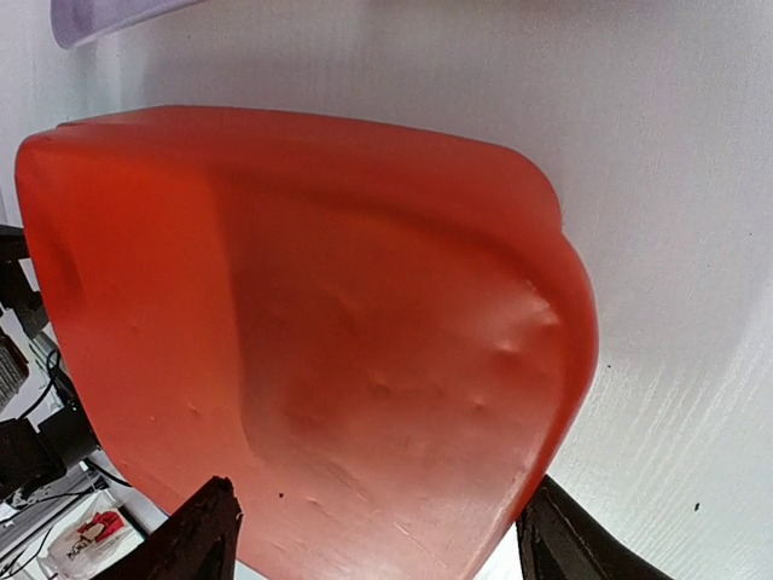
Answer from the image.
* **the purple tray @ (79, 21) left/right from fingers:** 17.0 centimetres left
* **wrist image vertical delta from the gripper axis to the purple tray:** 15.6 centimetres up
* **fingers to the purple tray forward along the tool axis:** 15.5 centimetres
